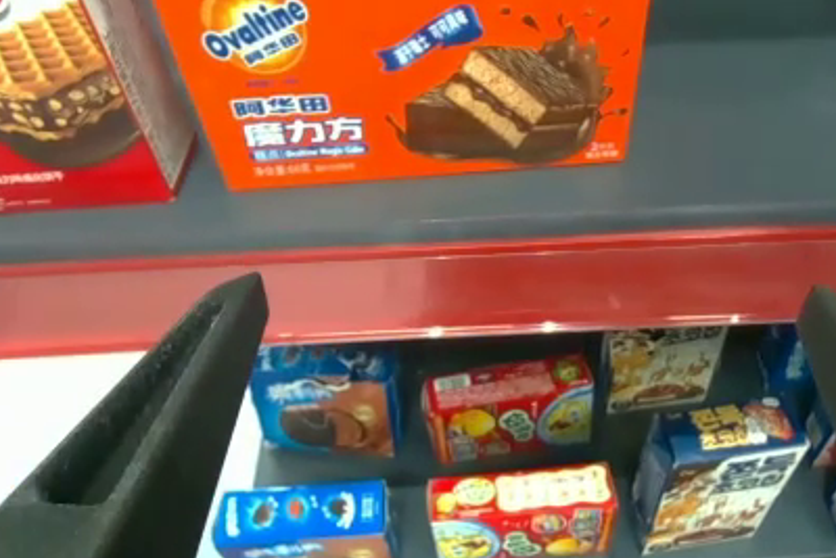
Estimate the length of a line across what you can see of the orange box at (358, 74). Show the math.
Real span: about 16.3 cm
Edges: (184, 74), (636, 74)
Span in pixels = 636 - 184 = 452 px
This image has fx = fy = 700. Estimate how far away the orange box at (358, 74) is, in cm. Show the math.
Depth = focal length * real span / span in pixels = 700 * 16.3 / 452 = 25.2 cm
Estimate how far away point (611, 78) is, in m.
0.259
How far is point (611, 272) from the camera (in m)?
0.272
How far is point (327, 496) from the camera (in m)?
0.547
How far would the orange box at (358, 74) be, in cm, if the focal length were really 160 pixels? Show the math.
Depth = focal length * real span / span in pixels = 160 * 16.3 / 452 = 5.8 cm
